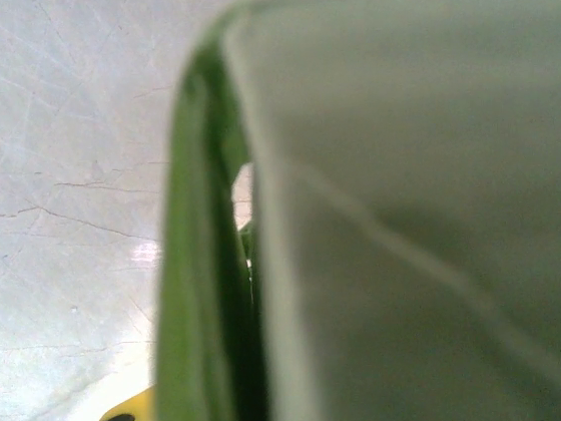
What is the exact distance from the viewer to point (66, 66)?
165 mm

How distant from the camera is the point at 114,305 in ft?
0.70

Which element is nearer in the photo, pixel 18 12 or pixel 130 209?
pixel 18 12

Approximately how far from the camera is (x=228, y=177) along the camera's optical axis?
0.20 metres

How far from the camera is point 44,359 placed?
220 mm

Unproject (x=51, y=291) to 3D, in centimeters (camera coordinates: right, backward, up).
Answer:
(-12.4, -20.4, -4.3)

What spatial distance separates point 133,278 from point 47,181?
0.07m

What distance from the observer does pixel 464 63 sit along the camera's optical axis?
0.638 feet

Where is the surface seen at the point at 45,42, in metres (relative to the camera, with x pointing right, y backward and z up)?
(-0.098, -0.160, 0.070)

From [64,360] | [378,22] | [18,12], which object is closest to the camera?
[18,12]

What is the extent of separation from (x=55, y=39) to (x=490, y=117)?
0.657 feet

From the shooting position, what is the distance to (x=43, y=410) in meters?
0.23

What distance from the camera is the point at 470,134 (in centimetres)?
19.2

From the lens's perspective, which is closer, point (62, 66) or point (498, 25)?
point (62, 66)

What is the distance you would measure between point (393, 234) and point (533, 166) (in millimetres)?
75

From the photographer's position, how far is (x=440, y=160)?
189mm

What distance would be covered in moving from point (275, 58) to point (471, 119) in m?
0.10

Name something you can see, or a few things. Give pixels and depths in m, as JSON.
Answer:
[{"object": "green paper box", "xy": [398, 230], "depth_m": 0.178}]
